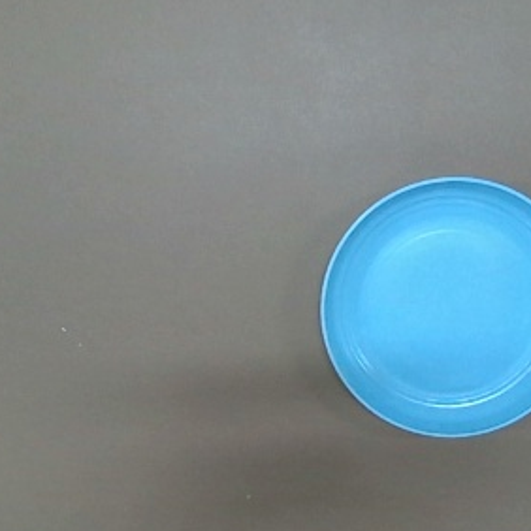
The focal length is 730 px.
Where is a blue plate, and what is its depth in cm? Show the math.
Position in the image: (452, 290)
Edge pixels: (452, 177), (452, 435)
Size in the image = 435 - 177 = 258 px
Actual size ≈ 19.5 cm
Distance from the camera = focal length × actual size / size in the image = 730 × 19.5 / 258 = 55.2 cm
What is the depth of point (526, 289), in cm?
55.9
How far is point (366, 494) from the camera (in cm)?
59.1
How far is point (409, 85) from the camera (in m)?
0.55
